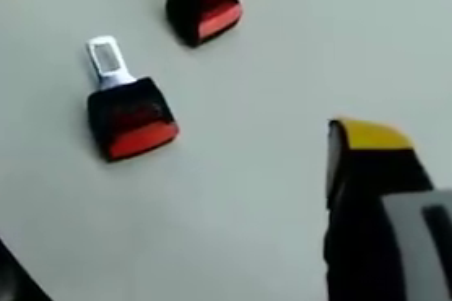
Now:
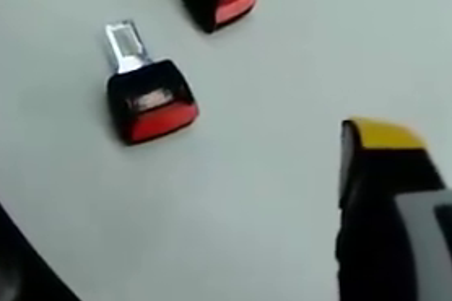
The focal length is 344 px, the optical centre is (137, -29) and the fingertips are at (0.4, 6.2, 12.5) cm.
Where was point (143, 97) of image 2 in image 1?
[123, 115]
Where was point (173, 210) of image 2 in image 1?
[154, 226]
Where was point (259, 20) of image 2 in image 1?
[245, 32]
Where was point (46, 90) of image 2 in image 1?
[28, 106]
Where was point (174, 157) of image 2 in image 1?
[157, 172]
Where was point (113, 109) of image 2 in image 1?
[93, 127]
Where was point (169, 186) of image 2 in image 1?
[151, 201]
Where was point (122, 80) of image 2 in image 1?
[102, 97]
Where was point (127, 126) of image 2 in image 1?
[107, 143]
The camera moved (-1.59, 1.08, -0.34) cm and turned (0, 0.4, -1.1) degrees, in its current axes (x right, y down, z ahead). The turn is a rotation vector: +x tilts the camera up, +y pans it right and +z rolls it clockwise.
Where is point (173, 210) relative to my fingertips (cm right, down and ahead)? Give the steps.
In image 1: (154, 226)
Lens distortion: too large to triangulate
Depth by eye ≈ 17.4 cm
Right of the camera ≈ 2.2 cm
Down from the camera ≈ 14.8 cm
From the fingertips = (right, down, depth) − fingertips = (2.2, 14.8, 17.4) − (0.4, 6.2, 12.5) = (1.8, 8.6, 4.9) cm
Between the fingers? no
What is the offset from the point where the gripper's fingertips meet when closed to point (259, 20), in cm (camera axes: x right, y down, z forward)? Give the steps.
In image 1: (245, 32)
Lens distortion: small
Corrected for the turn = (245, 32) rotated by (0, -0.4, 1.1) degrees = (241, 34)
Parallax in x = 241 − 259 = -18 px
Pixels from centre = 241 − 137 = 104 px
Depth = (focal length × move right − pixels from centre × move ahead) / parallax = (344 × (-1.59) − 104 × (-0.34)) / (-18) = (-546.96 − (-35.36)) / (-18) = -511.6 / (-18) = 28.4 cm
Right of the camera ≈ 10.6 cm
Down from the camera ≈ 4.3 cm
From the fingertips = (right, down, depth) − fingertips = (10.6, 4.3, 28.4) − (0.4, 6.2, 12.5) = (10.2, -1.9, 15.9) cm
Between the fingers? no
